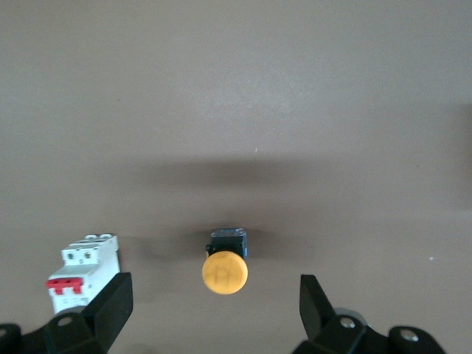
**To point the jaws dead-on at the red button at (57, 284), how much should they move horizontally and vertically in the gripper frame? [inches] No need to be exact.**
Left: 6 inches, down: 2 inches

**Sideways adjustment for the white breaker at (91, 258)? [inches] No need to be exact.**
Left: 5 inches

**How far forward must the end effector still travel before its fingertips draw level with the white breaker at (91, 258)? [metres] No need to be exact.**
0.12 metres

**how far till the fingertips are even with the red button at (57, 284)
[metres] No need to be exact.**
0.09 metres

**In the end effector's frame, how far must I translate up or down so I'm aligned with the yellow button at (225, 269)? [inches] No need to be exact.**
Down: 1 inch

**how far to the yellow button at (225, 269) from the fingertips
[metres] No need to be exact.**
0.08 metres

